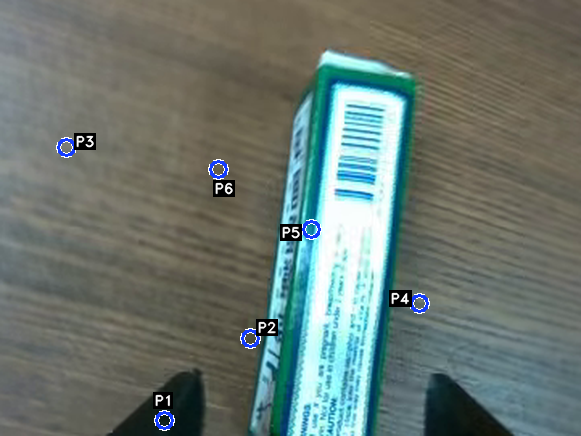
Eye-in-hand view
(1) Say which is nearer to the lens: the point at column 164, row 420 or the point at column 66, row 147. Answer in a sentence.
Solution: The point at column 164, row 420 is closest.
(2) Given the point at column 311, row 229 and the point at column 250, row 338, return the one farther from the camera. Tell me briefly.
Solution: The point at column 250, row 338, by depth.
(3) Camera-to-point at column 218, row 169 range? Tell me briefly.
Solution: Roughly 5.7 in.
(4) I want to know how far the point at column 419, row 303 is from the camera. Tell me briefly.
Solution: About 6.0 in.
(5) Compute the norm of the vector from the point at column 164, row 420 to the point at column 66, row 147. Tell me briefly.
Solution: About 3.5 in.
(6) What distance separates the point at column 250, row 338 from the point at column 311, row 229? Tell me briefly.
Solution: Roughly 2.0 in in a straight line.
